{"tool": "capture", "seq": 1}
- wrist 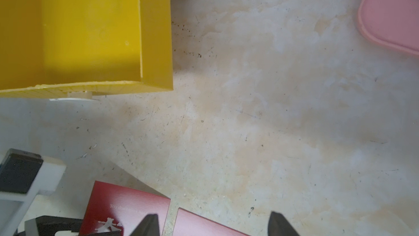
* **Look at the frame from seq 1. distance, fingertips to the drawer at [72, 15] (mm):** 266
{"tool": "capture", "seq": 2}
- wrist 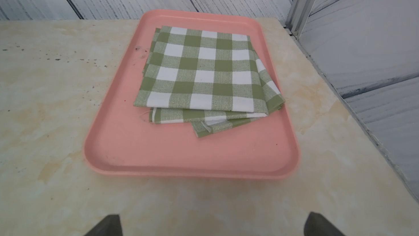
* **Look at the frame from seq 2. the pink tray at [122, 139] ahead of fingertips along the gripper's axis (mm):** 103
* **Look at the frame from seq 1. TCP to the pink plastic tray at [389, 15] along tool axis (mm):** 170
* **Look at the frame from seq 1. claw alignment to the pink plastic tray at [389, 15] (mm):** right by 190; up by 79
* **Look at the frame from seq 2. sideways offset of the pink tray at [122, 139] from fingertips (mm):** left by 99
